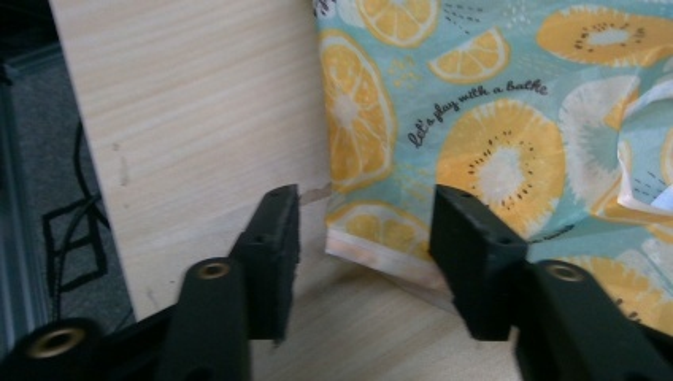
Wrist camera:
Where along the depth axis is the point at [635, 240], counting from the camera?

Around 9.6 cm.

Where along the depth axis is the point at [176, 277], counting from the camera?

Around 12.0 cm.

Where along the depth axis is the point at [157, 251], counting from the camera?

Around 12.3 cm.

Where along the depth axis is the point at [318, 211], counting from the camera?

Around 11.9 cm.

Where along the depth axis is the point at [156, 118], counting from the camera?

Around 14.4 cm.

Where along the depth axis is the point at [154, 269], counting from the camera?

Around 12.1 cm.

